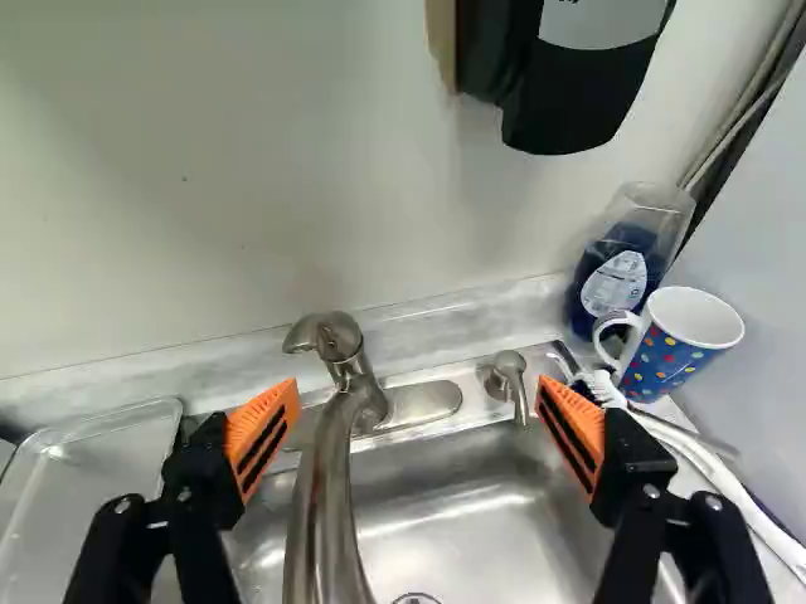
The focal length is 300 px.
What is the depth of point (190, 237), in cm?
29.9
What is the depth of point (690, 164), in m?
0.35
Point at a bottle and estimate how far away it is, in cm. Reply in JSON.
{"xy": [617, 285], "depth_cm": 35.7}
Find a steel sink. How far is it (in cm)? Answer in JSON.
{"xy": [466, 522], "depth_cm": 48.4}
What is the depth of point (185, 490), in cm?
10.0
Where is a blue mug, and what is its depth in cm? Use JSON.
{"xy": [675, 356], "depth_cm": 31.3}
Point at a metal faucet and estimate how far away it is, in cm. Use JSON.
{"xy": [329, 491], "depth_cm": 17.4}
